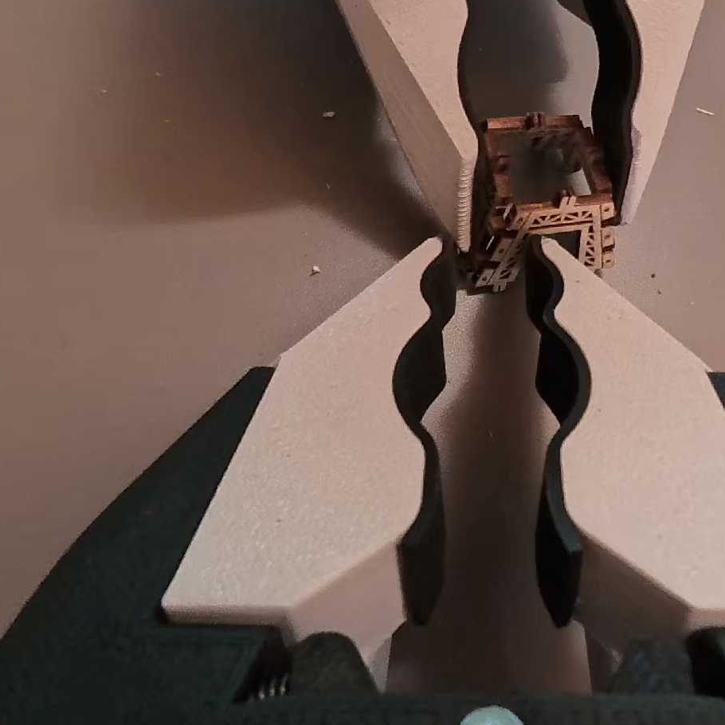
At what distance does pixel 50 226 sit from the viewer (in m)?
0.15

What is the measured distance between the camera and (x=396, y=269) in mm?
117

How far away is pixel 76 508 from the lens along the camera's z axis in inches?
5.57

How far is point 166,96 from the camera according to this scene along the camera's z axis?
0.16 m

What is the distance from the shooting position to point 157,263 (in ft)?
0.49

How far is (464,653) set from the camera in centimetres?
13.7

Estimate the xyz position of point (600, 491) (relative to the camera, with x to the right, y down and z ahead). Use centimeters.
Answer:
(2.9, 1.5, 7.3)

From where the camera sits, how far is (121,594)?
0.239 ft

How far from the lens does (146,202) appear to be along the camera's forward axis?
0.15 m

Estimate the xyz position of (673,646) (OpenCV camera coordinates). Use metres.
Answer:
(0.029, 0.026, 0.058)

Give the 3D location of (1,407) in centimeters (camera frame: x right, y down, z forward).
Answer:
(-6.7, 0.7, 14.5)

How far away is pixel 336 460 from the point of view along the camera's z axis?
0.08 m
